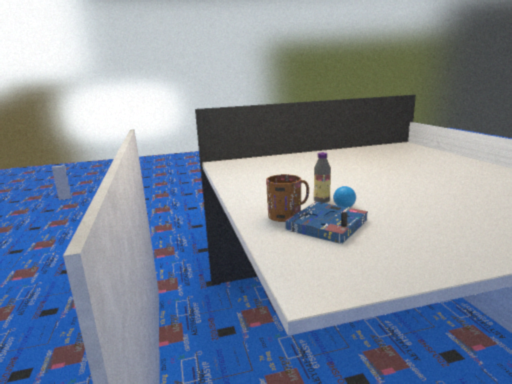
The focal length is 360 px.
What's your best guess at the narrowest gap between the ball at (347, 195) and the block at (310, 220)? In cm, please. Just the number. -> 2.5
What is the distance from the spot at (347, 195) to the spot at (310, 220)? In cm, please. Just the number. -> 17.2
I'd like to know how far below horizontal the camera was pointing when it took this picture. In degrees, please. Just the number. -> 18
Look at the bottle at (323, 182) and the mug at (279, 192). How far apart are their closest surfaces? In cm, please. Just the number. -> 6.6
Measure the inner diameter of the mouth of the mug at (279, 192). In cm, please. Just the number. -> 8.9
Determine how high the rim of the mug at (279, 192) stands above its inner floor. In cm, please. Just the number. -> 10.4
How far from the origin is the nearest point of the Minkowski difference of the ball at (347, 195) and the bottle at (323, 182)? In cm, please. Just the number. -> 3.3
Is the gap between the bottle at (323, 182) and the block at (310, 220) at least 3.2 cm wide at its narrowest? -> yes
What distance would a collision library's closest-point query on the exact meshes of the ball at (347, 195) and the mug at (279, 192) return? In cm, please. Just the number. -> 7.2
